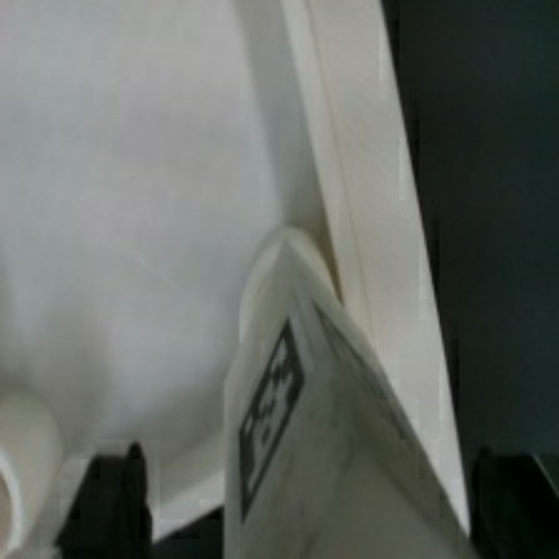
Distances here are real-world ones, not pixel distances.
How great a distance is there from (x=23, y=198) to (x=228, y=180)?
8.1 cm

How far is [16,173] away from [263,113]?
0.323 feet

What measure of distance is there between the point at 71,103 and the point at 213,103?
5.5 cm

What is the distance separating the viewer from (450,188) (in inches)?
5.93

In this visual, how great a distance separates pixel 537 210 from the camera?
0.494ft

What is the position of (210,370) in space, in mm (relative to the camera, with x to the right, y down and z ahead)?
(-29, 22, 159)

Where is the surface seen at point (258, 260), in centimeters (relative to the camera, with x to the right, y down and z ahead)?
(-1.0, -0.3, 15.2)

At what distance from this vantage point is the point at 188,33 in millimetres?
148

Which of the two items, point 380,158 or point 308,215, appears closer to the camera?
point 380,158

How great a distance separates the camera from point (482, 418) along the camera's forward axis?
0.159 meters

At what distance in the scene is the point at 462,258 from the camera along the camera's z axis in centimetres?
15.3

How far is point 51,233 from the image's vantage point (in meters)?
0.157

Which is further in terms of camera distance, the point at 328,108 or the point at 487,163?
the point at 487,163

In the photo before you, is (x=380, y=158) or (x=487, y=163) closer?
(x=380, y=158)

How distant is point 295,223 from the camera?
15.3 centimetres

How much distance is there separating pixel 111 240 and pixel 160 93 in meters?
0.038

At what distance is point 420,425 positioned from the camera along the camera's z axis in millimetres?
136

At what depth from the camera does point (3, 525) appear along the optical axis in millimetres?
157

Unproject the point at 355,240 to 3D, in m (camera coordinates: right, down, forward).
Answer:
(0.024, -0.006, 0.129)
